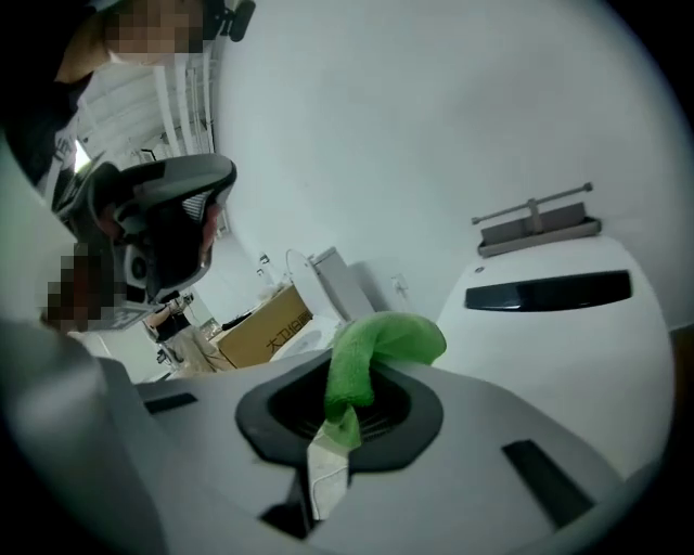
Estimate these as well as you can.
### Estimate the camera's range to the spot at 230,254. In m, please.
approx. 3.381 m

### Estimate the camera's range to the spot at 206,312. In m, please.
approx. 3.094 m

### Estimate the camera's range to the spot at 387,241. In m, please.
approx. 0.614 m

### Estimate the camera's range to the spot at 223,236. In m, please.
approx. 3.354 m

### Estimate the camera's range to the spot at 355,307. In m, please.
approx. 0.724 m

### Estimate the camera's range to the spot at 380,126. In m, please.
approx. 0.379 m

